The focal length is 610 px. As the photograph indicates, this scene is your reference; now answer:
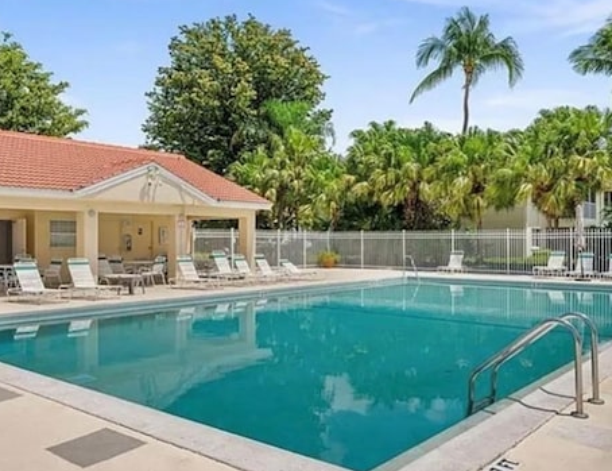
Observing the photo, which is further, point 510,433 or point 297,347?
point 297,347

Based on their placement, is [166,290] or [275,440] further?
[166,290]

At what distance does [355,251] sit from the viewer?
31.6 meters

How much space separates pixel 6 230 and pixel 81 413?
61.8 feet

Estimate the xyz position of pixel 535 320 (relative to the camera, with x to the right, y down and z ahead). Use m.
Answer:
(5.70, 2.11, 15.07)

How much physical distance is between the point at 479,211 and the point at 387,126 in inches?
321

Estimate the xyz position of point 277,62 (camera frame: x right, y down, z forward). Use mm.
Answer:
(-2025, -12035, 43024)

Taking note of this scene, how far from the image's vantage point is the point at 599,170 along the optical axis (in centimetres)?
2429

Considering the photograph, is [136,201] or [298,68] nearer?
[136,201]

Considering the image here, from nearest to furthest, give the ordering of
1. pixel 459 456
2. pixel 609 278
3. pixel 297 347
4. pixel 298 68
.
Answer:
pixel 459 456
pixel 297 347
pixel 609 278
pixel 298 68

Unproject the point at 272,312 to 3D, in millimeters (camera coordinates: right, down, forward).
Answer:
(-897, 2088, 16536)

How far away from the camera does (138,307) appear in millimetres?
15799

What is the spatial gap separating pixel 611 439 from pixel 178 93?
41245 millimetres

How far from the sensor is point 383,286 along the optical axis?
2333cm

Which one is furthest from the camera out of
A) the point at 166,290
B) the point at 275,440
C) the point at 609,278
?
the point at 609,278

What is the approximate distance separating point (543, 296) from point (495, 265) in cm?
740

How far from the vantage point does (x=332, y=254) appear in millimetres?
31336

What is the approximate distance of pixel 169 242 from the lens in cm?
2357

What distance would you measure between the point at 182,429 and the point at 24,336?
26.7 ft

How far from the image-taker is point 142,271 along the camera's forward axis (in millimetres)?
21106

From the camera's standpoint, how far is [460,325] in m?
14.4

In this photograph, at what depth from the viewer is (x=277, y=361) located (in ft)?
34.9

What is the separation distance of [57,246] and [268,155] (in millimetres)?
19663
